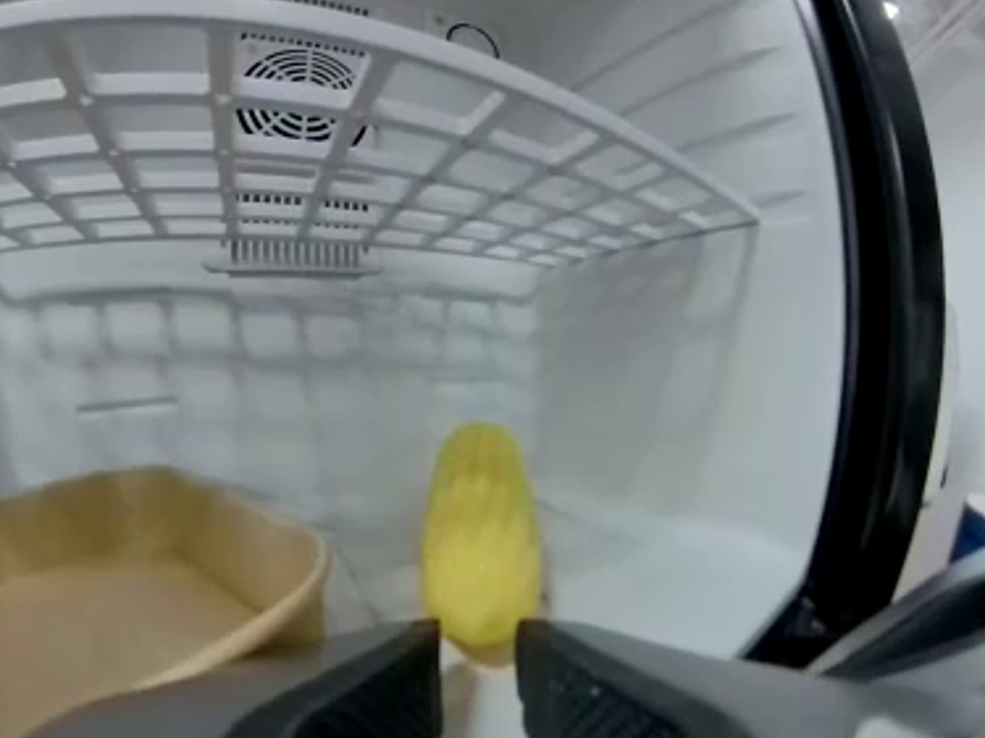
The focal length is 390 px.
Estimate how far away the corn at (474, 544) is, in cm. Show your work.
Real span ≈ 4.2 cm
Opposite edges: (421, 544), (539, 544)
Apparent span = 539 - 421 = 118 px
Depth = focal length × real span / apparent span = 390 × 4.2 / 118 = 13.9 cm
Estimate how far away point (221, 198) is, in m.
0.131
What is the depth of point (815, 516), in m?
0.150
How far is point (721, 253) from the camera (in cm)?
17.5
